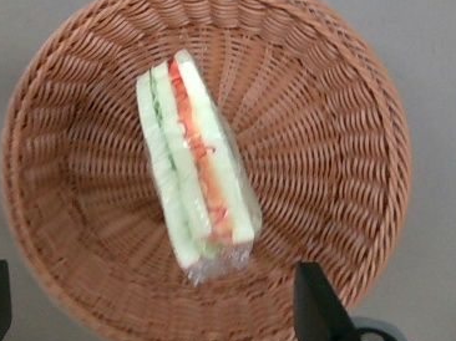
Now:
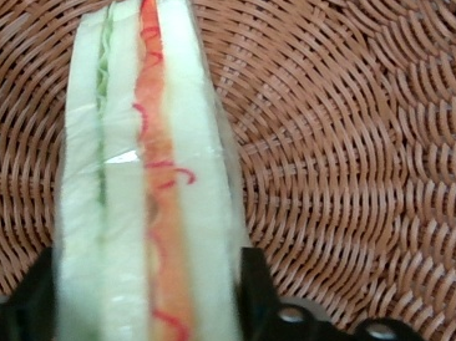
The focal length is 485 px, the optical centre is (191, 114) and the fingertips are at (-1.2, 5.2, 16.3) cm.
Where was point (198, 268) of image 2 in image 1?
[224, 186]
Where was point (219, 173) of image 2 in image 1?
[226, 146]
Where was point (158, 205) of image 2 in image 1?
[200, 164]
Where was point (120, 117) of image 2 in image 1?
[172, 128]
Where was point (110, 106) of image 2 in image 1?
[166, 123]
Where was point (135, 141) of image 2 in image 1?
[183, 138]
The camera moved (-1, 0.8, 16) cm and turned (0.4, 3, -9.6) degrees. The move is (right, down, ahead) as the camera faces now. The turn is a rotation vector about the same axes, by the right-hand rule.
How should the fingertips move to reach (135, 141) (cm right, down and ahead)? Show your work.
Match in image 1: (183, 138)
Lens distortion: small, but there's too little parallax to triangulate reliably
Depth by eye ~ 15.1 cm
Right of the camera = (x - centre x) * depth / focal length = (135 - 191) * 15.1 / 485 = -1.7 cm
Down from the camera = (y - centre y) * depth / focal length = (141 - 114) * 15.1 / 485 = 0.8 cm
Offset = (right, down, depth) - fingertips = (-1.7, 0.8, 15.1) - (-1.2, 5.2, 16.3) = (-0.5, -4.4, -1.2) cm
Is that point where the fingertips would close? no
